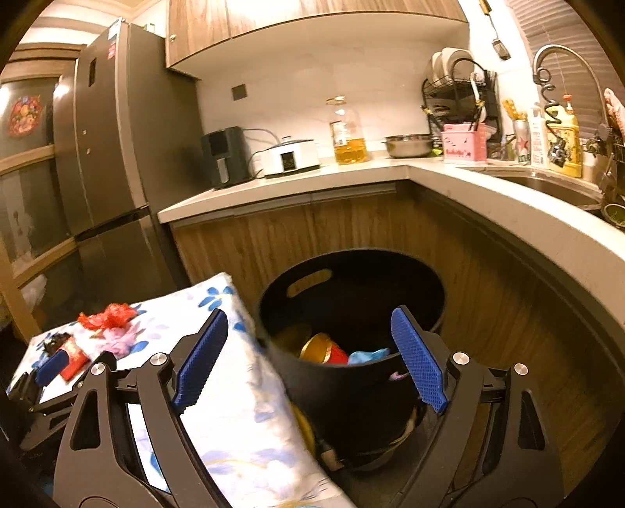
Of the spot at pixel 502,247 and the spot at pixel 410,107, which has the smaller depth?
The spot at pixel 502,247
Range to the spot at pixel 196,63?
86.6 cm
Of the two, the spot at pixel 279,428 and the spot at pixel 491,127, which is closest to the camera?
The spot at pixel 279,428
Is the gap between the camera and the spot at pixel 386,293 smaller than 70 cm? Answer yes or no.
Yes
What depth does the camera see the spot at pixel 338,303 at?
39.5 cm
Calculate the distance from the spot at pixel 338,303 to the spot at pixel 491,127.
103.5 cm
